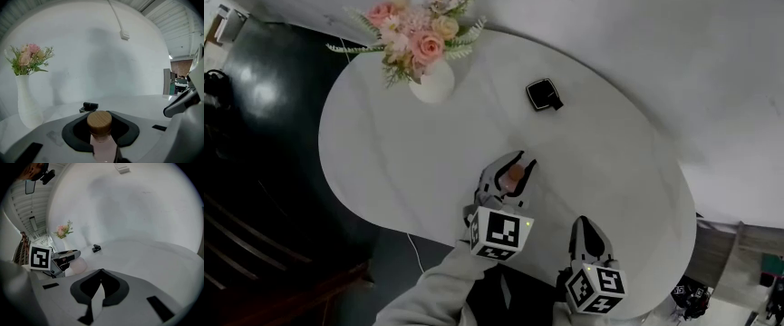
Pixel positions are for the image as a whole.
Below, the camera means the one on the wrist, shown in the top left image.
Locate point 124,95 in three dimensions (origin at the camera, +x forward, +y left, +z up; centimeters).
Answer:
(46.3, -19.9, -12.1)

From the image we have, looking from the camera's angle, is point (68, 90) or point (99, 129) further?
point (68, 90)

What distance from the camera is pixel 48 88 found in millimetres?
298

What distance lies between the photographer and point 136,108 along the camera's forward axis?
9.19 inches

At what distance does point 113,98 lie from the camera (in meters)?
0.402

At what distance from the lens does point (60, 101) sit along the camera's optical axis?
12.74 inches

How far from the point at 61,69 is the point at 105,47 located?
382 mm

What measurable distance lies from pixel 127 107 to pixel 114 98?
15.7cm

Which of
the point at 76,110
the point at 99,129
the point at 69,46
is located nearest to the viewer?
the point at 99,129

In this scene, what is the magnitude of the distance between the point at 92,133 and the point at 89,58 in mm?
414

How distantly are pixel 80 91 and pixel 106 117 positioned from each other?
33.6 centimetres

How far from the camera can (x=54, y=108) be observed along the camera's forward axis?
23.8cm

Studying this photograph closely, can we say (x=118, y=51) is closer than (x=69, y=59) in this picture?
No

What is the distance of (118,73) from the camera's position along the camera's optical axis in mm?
443

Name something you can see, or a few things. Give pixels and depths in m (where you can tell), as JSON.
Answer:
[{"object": "round cork lid", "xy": [99, 121], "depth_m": 0.066}, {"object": "pale pink bottle", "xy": [104, 149]}]

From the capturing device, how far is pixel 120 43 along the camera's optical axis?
0.447 meters

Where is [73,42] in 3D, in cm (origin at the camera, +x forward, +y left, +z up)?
(34.1, 21.2, 30.8)

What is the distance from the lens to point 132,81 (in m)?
0.488
